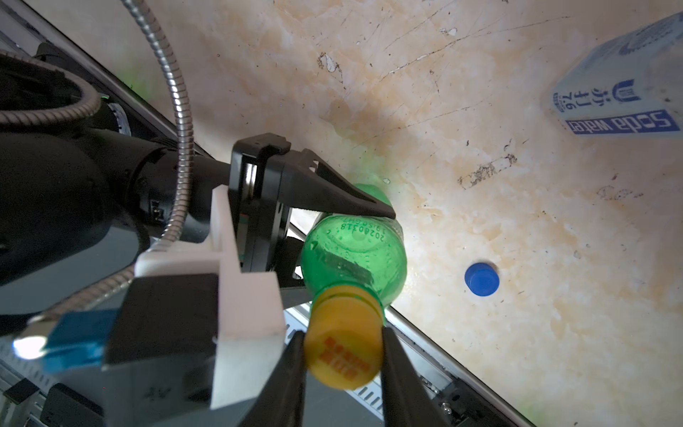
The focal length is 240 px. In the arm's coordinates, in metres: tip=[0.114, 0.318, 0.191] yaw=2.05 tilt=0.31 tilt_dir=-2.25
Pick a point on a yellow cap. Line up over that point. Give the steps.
Yellow cap: pixel (342, 341)
Going straight down, the gripper lands at: (345, 346)
Error right in the image ≈ 0.001 m
Error up in the image ≈ 0.013 m
Image right, in the arm's axes = (cos(yaw), sin(yaw)) = (cos(2.05), sin(2.05)) = (-0.461, 0.887)
Image up, in the arm's axes = (-sin(yaw), cos(yaw)) = (-0.887, -0.461)
Move = error right × image right + error up × image up = 0.001 × (-0.461, 0.887) + 0.013 × (-0.887, -0.461) = (-0.012, -0.005) m
New position = tip + move = (0.114, 0.318) + (-0.012, -0.005) = (0.102, 0.313) m
Distance to move = √((-0.012)² + (-0.005)²) = 0.013 m
Lined up before the move (within 0.02 m)? 0.013 < 0.02, so yes
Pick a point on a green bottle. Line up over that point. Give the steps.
Green bottle: pixel (354, 263)
Going straight down, the gripper lands at: (345, 346)
Error right in the image ≈ 0.000 m
Error up in the image ≈ 0.019 m
Image right, in the arm's axes = (cos(yaw), sin(yaw)) = (cos(2.05), sin(2.05)) = (-0.461, 0.887)
Image up, in the arm's axes = (-sin(yaw), cos(yaw)) = (-0.887, -0.461)
Move = error right × image right + error up × image up = 0.000 × (-0.461, 0.887) + 0.019 × (-0.887, -0.461) = (-0.017, -0.009) m
New position = tip + move = (0.114, 0.318) + (-0.017, -0.009) = (0.097, 0.309) m
Distance to move = √((-0.017)² + (-0.009)²) = 0.019 m
Lined up before the move (within 0.02 m)? 0.019 < 0.02, so yes
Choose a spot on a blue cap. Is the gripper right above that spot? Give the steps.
Blue cap: pixel (482, 280)
Going straight down, the gripper lands at: (345, 346)
Error right in the image ≈ 0.127 m
Error up in the image ≈ -0.049 m (measured in the arm's xy plane; from this camera angle, the point appears above the landing spot)
Image right, in the arm's axes = (cos(yaw), sin(yaw)) = (cos(2.05), sin(2.05)) = (-0.461, 0.887)
Image up, in the arm's axes = (-sin(yaw), cos(yaw)) = (-0.887, -0.461)
Move = error right × image right + error up × image up = 0.127 × (-0.461, 0.887) + (-0.049) × (-0.887, -0.461) = (-0.015, 0.135) m
New position = tip + move = (0.114, 0.318) + (-0.015, 0.135) = (0.099, 0.453) m
Distance to move = √((-0.015)² + 0.135²) = 0.136 m
Lined up (within 0.02 m)? 0.136 ≥ 0.02, so no
